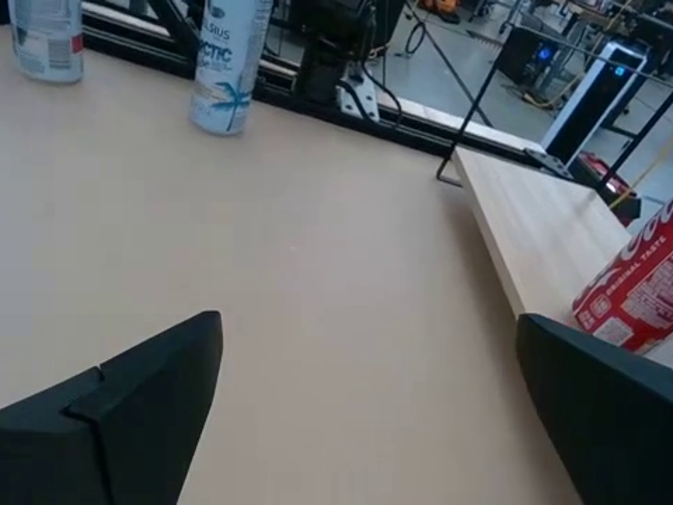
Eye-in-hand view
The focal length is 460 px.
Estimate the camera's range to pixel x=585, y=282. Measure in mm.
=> About 389 mm.
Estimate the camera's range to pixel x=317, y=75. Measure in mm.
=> About 548 mm.
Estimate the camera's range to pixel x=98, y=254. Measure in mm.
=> About 295 mm.
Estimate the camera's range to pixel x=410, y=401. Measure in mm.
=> About 287 mm.
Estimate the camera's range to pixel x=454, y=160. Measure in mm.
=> About 514 mm.
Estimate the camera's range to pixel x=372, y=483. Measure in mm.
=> About 237 mm.
